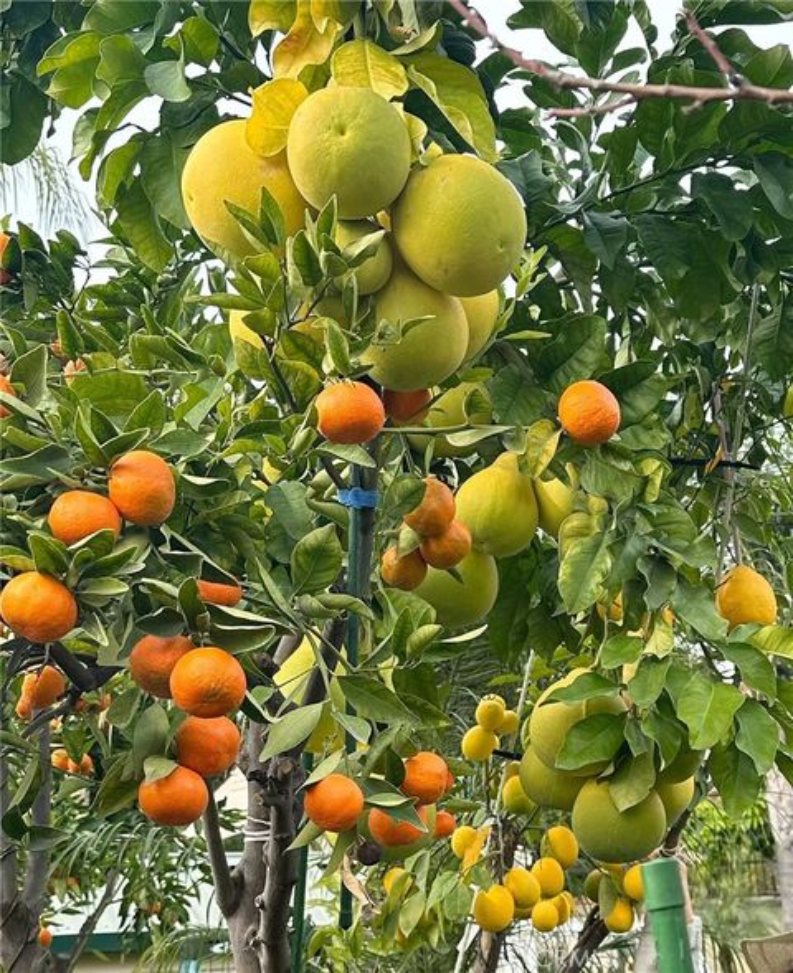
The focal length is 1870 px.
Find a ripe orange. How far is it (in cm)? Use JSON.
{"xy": [208, 683], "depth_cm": 169.2}
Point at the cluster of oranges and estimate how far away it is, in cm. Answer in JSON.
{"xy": [200, 726], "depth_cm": 185.7}
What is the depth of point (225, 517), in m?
1.883
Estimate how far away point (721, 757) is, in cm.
207.2
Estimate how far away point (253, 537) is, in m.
1.904
